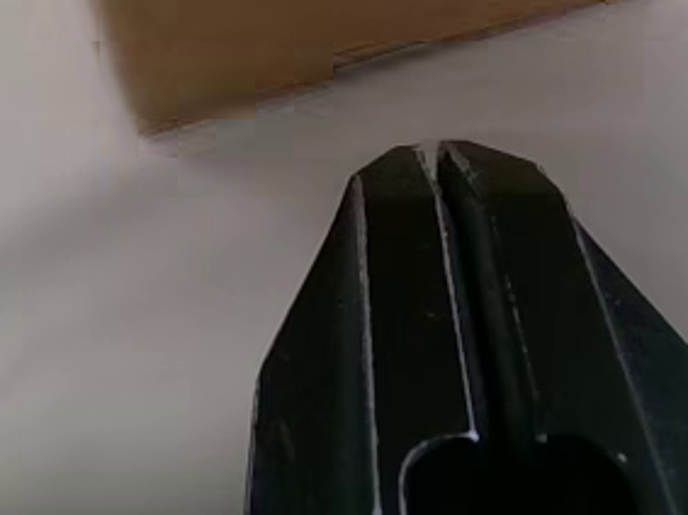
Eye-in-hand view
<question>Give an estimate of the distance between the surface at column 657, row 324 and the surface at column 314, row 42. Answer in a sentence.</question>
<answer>From the surface at column 657, row 324 to the surface at column 314, row 42 it is 5.1 centimeters.</answer>
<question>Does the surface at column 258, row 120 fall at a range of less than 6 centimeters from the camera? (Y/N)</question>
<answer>N</answer>
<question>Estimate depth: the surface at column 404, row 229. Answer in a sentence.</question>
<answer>The range from the camera to the surface at column 404, row 229 is 7.5 centimeters.</answer>
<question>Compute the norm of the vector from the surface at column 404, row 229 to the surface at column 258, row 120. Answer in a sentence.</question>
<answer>A string stretched from the surface at column 404, row 229 to the surface at column 258, row 120 would measure 4.0 centimeters.</answer>
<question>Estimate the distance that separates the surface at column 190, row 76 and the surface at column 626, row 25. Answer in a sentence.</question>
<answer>The real-world distance between the surface at column 190, row 76 and the surface at column 626, row 25 is approximately 5.4 centimeters.</answer>
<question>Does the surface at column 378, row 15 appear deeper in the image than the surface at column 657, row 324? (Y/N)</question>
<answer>Y</answer>
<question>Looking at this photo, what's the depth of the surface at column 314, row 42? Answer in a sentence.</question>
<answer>The distance from the camera to the surface at column 314, row 42 is 10.2 centimeters.</answer>
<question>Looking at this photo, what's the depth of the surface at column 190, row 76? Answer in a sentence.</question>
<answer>From where the picture was taken, the surface at column 190, row 76 is about 10.0 centimeters away.</answer>
